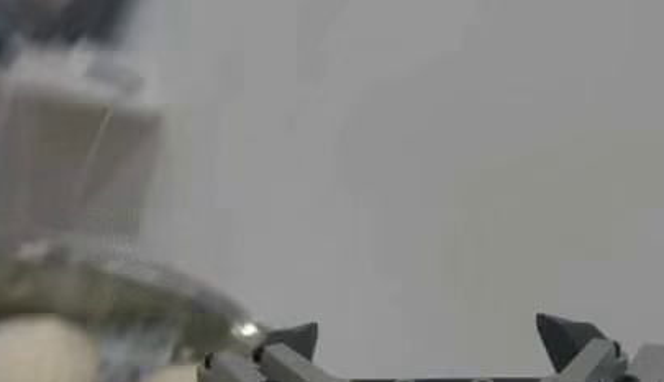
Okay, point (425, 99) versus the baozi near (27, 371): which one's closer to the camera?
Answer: The baozi near (27, 371).
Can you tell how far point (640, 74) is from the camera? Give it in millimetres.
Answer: 437 mm.
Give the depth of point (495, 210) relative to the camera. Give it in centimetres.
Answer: 51 cm.
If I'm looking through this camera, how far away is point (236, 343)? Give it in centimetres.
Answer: 41 cm.
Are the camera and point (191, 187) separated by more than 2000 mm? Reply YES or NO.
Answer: NO.
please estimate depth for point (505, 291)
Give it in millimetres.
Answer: 489 mm.
